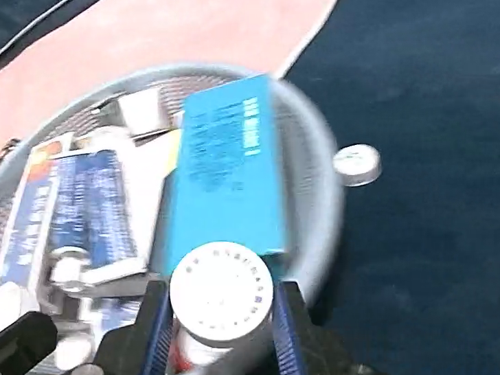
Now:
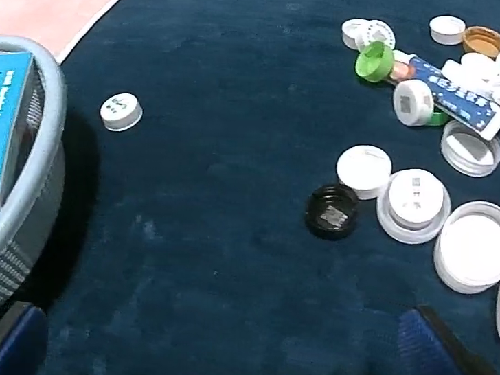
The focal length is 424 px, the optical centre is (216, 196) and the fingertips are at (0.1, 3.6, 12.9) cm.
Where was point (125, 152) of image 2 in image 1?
[362, 210]
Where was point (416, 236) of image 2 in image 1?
out of view
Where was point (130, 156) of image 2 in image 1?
[367, 216]
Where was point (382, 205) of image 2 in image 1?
out of view
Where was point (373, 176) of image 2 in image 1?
out of view
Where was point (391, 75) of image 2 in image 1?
out of view
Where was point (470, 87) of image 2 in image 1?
out of view
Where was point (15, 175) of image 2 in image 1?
[293, 229]
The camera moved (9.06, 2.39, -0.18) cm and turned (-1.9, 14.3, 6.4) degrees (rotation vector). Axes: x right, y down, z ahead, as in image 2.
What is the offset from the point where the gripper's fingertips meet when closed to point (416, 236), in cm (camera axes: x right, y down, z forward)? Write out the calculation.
Match in image 1: out of view, so can't triangulate
Depth by eye ≈ 20.0 cm
Right of the camera ≈ 10.3 cm
Down from the camera ≈ 2.1 cm
Offset = (right, down, depth) - fingertips = (10.3, 2.1, 20.0) - (0.1, 3.6, 12.9) = (10.2, -1.5, 7.1) cm
Between the fingers? no
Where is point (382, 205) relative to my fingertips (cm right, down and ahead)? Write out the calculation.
Match in image 1: out of view, so can't triangulate
Depth by eye ≈ 21.3 cm
Right of the camera ≈ 8.8 cm
Down from the camera ≈ 0.5 cm
Offset = (right, down, depth) - fingertips = (8.8, 0.5, 21.3) - (0.1, 3.6, 12.9) = (8.7, -3.1, 8.4) cm
Between the fingers? no
